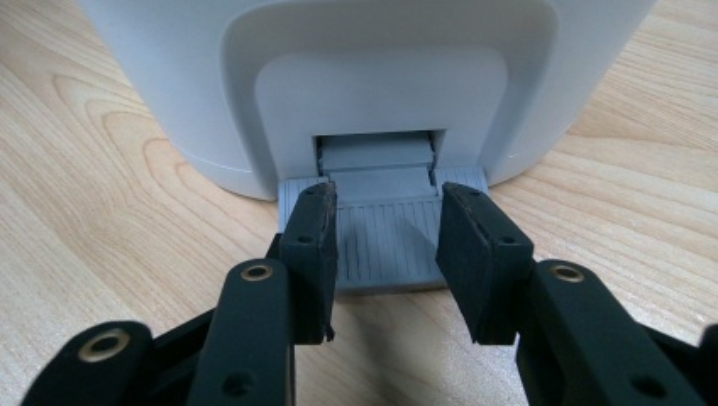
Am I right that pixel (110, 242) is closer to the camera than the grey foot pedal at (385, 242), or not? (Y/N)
N.
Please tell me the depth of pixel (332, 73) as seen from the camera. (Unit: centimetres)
8.8 centimetres.
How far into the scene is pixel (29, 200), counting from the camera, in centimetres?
13.5 centimetres.
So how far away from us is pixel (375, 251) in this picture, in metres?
0.097 metres.
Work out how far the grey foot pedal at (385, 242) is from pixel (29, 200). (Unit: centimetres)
13.5 centimetres.
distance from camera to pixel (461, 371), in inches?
4.0 inches.
